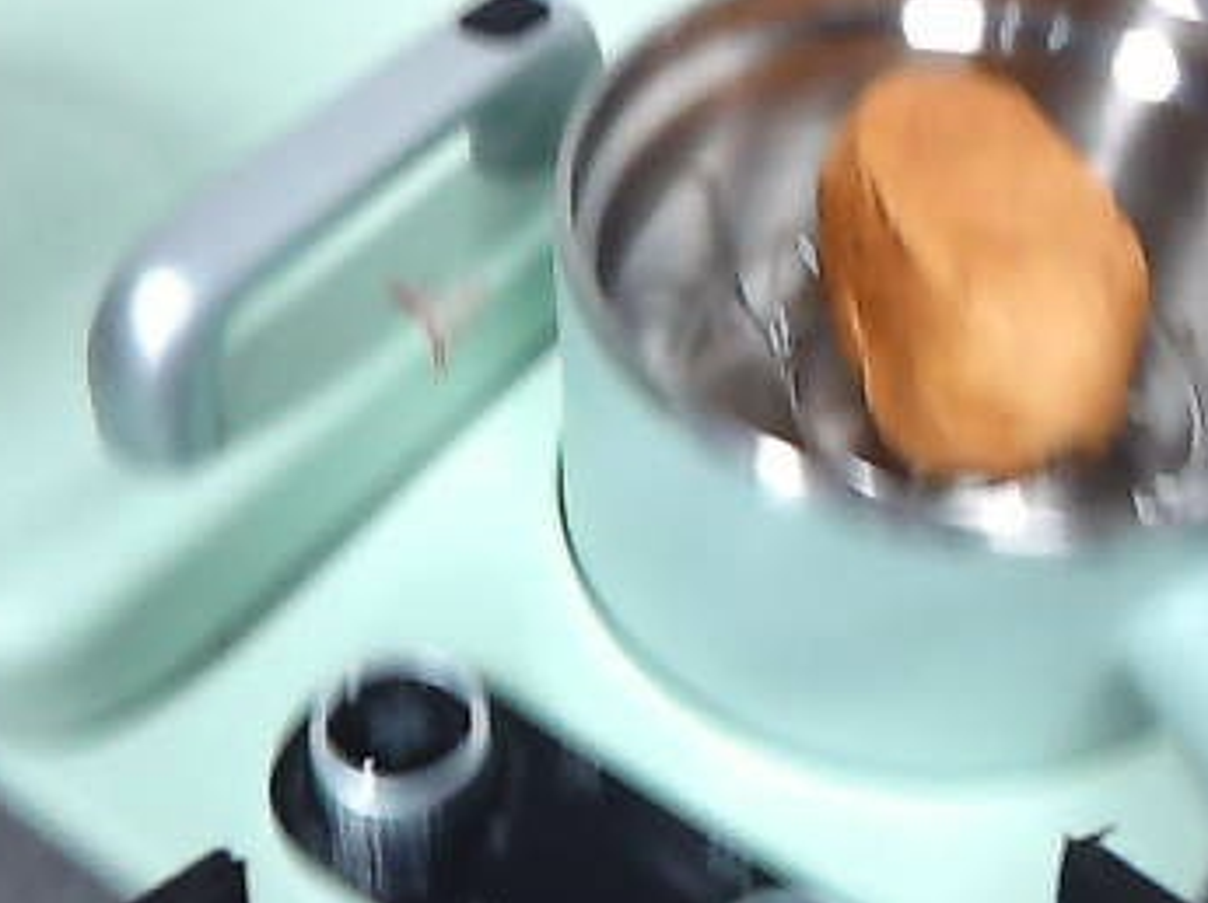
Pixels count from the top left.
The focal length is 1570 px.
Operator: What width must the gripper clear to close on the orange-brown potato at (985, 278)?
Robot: Around 6.0 cm across.
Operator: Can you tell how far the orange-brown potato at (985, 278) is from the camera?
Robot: Roughly 28.4 cm.
